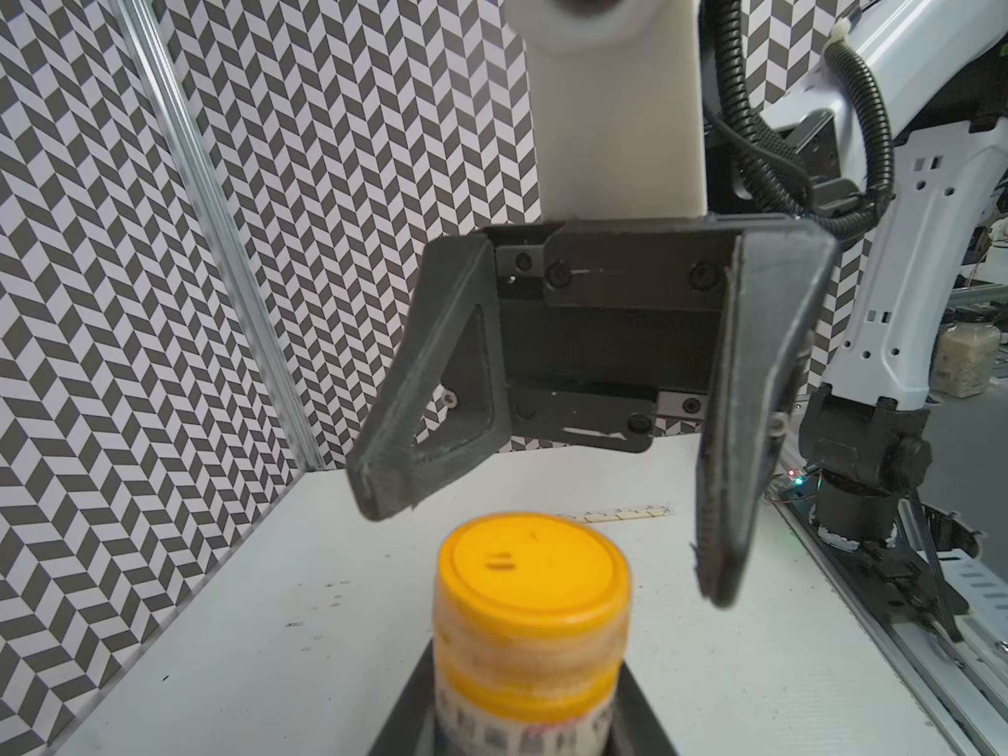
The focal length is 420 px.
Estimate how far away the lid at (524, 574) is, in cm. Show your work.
Physical size: about 3.0 cm
Edge pixels: (439, 574), (629, 574)
Size in pixels = 629 - 439 = 190 px
Distance from the camera = focal length * physical size / size in pixels = 420 * 3.0 / 190 = 6.6 cm
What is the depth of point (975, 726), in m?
0.274
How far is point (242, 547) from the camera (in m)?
0.585
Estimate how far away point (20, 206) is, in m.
0.397
